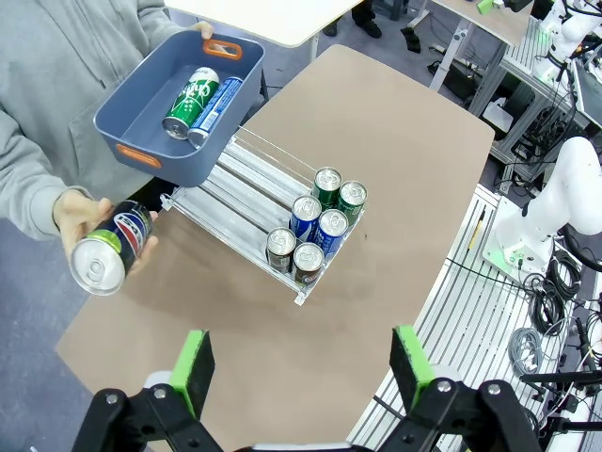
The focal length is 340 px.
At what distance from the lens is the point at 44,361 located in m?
1.283

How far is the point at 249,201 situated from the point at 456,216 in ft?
1.638

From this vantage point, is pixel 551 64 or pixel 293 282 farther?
pixel 551 64

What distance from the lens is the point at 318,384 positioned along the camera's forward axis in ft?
1.976

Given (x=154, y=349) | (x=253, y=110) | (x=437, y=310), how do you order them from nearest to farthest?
(x=154, y=349)
(x=437, y=310)
(x=253, y=110)

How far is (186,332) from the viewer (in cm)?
62.1

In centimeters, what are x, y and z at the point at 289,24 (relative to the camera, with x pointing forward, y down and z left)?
(104.9, -72.3, 4.6)

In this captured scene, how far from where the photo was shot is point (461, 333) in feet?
2.597

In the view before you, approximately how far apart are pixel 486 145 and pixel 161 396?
1.040m

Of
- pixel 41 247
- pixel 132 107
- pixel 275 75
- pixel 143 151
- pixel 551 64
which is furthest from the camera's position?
pixel 275 75

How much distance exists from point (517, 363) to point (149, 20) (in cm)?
124.1

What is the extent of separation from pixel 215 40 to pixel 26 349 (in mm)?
1801

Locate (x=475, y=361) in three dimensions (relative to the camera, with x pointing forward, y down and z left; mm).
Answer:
(762, 348, -455)

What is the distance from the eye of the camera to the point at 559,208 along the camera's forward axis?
654 mm

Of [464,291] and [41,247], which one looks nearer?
[464,291]

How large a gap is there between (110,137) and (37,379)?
1639mm

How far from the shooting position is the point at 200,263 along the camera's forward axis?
68.2 centimetres

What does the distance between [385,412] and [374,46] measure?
2591 mm

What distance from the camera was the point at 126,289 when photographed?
0.643m

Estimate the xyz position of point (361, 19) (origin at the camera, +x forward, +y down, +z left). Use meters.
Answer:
(2.408, -1.732, -0.493)

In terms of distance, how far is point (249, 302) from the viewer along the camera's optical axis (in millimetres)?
657

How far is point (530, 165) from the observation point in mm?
1762

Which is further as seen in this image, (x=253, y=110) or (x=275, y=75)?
(x=275, y=75)
